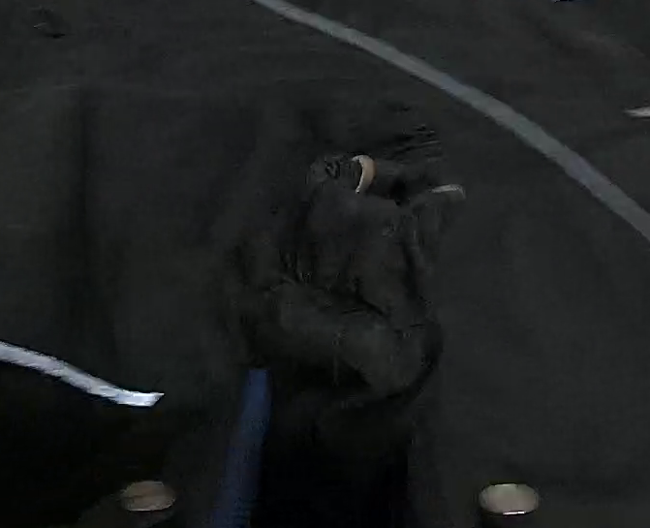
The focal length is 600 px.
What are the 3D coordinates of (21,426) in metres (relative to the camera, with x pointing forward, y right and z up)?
(0.118, -0.067, -0.037)

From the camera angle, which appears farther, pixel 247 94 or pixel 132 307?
pixel 247 94

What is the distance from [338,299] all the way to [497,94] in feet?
0.387

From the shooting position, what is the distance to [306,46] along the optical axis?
21.1 cm

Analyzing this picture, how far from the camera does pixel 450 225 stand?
172mm

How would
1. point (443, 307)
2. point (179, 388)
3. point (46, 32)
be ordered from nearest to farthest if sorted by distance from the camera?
point (179, 388) < point (443, 307) < point (46, 32)

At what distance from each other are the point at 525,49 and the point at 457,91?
0.178 ft

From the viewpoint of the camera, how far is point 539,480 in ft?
0.422

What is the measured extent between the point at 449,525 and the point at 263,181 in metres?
0.116

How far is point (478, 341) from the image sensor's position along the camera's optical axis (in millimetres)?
151

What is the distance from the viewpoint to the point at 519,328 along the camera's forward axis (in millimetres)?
154

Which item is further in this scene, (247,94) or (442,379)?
(247,94)

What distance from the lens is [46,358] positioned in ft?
0.410

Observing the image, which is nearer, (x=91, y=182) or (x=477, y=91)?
(x=91, y=182)

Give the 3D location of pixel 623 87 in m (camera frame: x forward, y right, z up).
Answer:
(0.232, 0.131, 0.076)

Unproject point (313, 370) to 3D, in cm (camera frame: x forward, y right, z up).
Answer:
(13.3, -0.3, -2.4)

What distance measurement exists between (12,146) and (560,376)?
6.48 inches

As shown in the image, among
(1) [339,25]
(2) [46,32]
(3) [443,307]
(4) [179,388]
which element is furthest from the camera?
(1) [339,25]

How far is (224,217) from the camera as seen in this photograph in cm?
16.0

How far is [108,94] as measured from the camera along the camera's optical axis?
17.5 centimetres

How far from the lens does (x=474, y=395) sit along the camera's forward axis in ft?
0.463

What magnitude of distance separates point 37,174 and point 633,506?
17.8 cm
